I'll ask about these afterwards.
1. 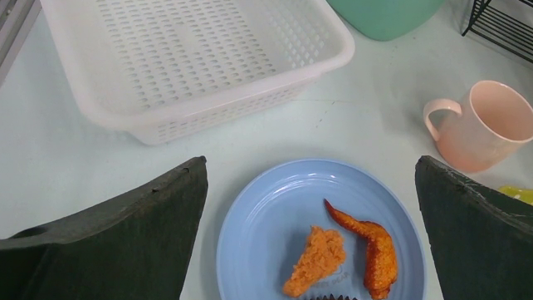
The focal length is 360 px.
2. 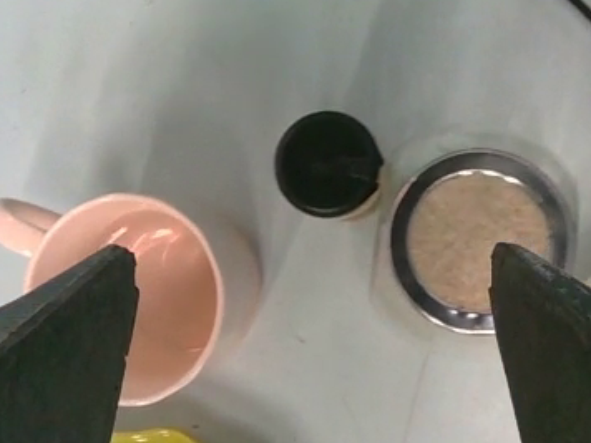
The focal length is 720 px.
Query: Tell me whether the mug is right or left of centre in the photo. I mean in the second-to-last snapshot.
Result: Right
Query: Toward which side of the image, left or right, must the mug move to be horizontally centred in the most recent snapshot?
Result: Right
